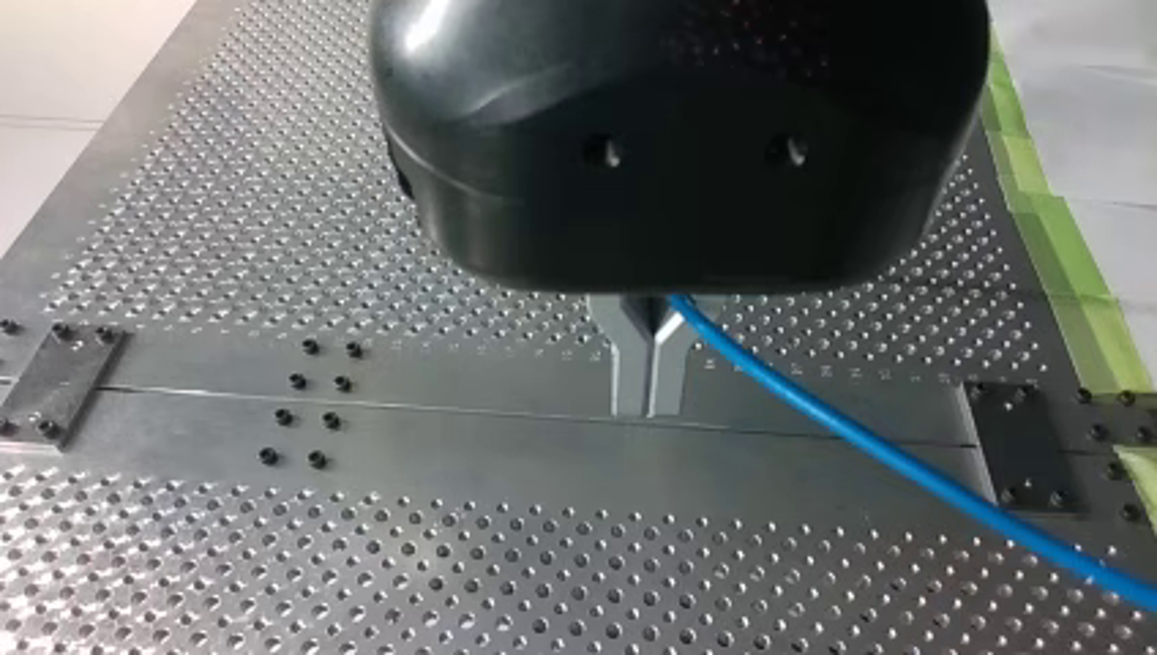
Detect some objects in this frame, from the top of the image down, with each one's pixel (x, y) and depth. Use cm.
green tape: [1095, 331]; 60.2 cm
black metal bracket: [1016, 435]; 53.5 cm

